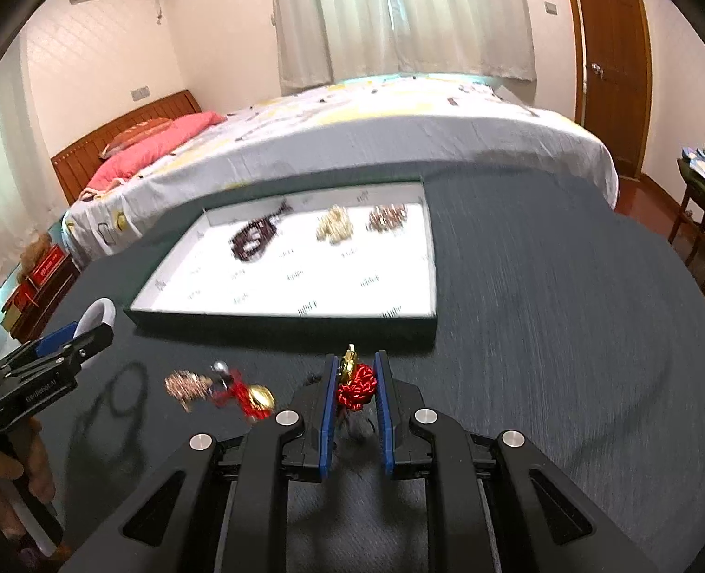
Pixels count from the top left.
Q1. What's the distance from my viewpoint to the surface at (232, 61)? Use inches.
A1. 58.1 inches from the camera.

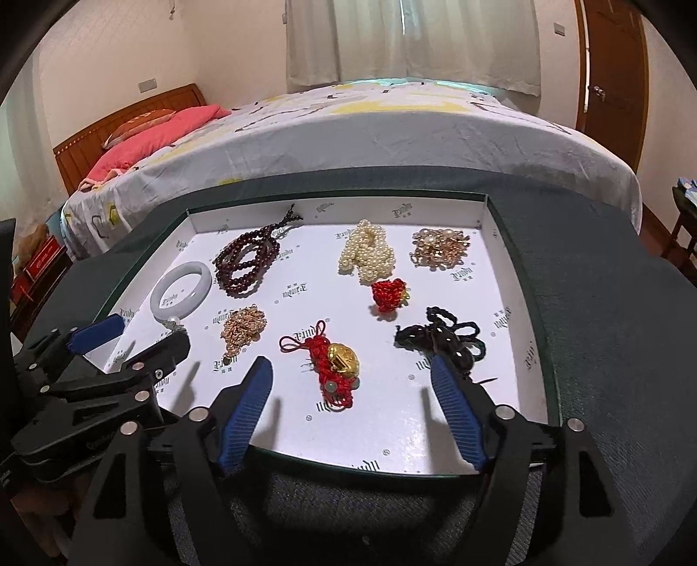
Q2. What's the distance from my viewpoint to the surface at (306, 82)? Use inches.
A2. 53.1 inches from the camera.

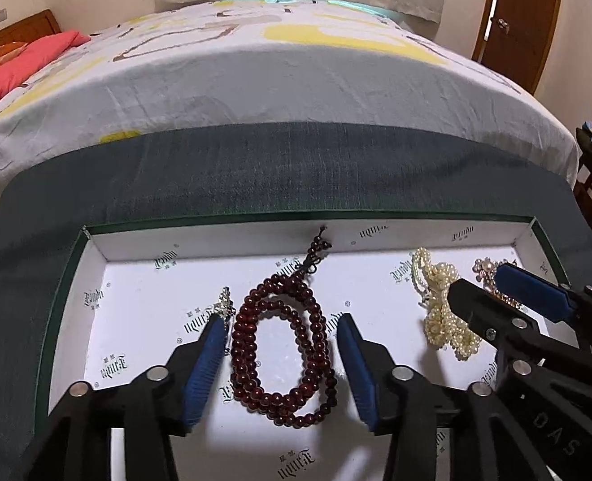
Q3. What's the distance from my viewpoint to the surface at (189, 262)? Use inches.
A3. 6.3 inches from the camera.

